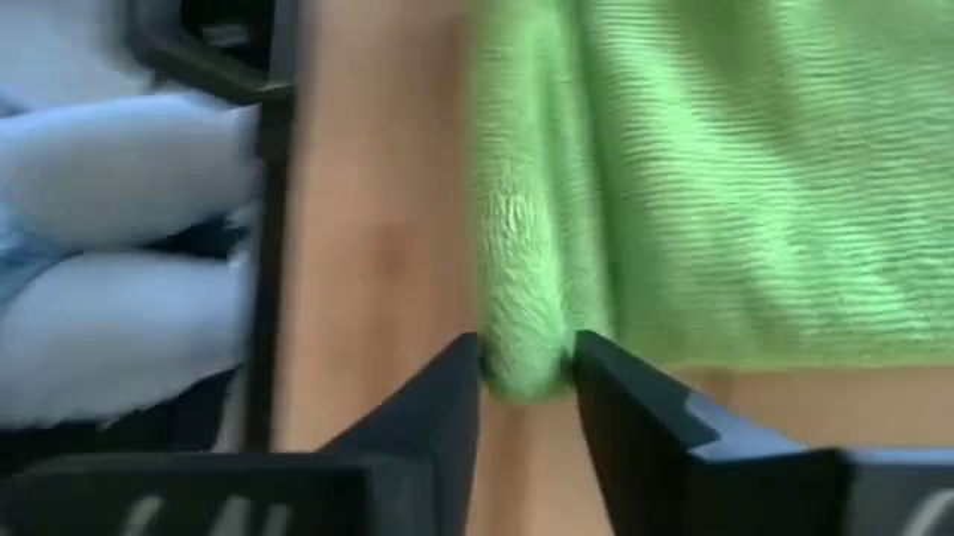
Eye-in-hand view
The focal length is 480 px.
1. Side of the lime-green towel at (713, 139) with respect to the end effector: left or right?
Right.
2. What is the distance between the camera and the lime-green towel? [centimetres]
~11.6cm.
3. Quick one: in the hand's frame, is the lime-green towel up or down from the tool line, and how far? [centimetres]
Up by 4.4cm.
